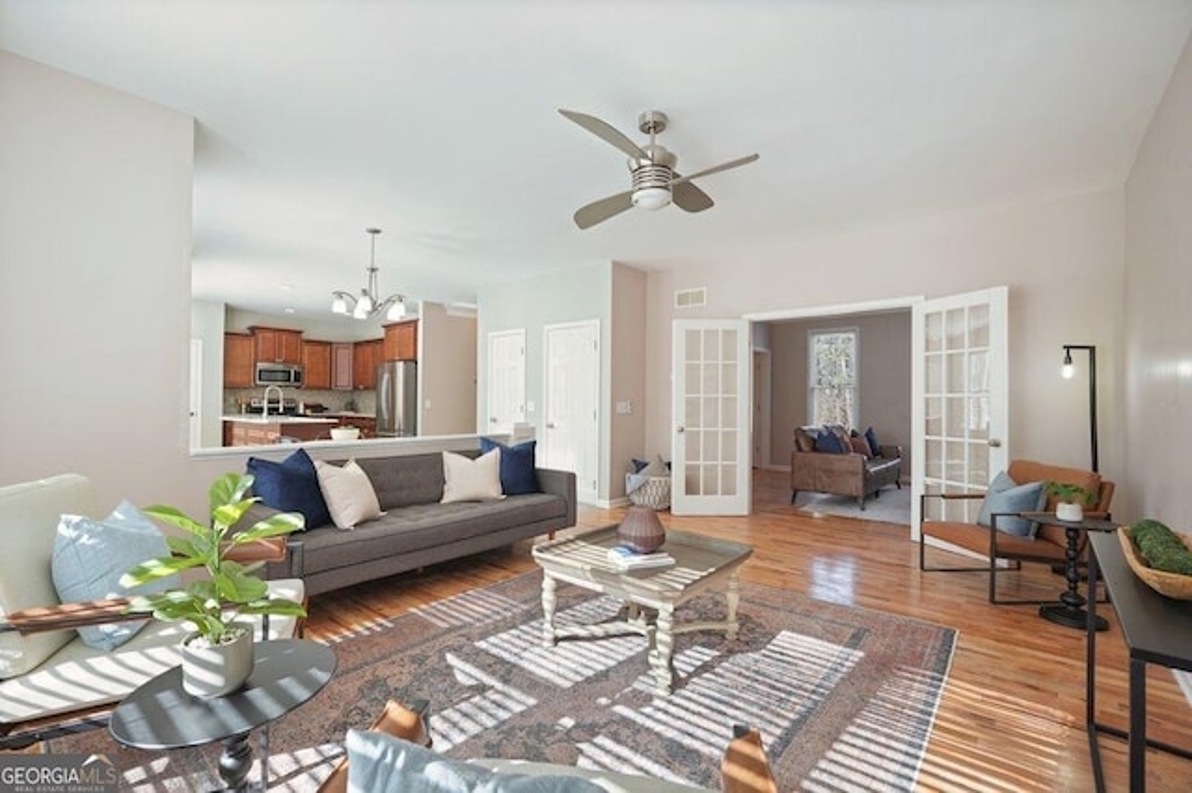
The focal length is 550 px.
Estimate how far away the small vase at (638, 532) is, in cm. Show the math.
Opposite edges: (617, 531), (666, 531)
Physical span ~ 23.6 cm
Span in pixels = 666 - 617 = 49 px
Distance from the camera = focal length * physical span / span in pixels = 550 * 23.6 / 49 = 264.9 cm
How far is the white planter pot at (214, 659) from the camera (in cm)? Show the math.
Opposite edges: (234, 623), (234, 692)
Physical span ~ 15.3 cm
Span in pixels = 692 - 623 = 69 px
Distance from the camera = focal length * physical span / span in pixels = 550 * 15.3 / 69 = 122.0 cm
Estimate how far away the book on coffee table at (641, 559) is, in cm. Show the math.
Opposite edges: (606, 554), (674, 564)
Physical span ~ 32.1 cm
Span in pixels = sqrt((674 - 606)**2 + (564 - 554)**2) = 69 px
Distance from the camera = focal length * physical span / span in pixels = 550 * 32.1 / 69 = 255.9 cm
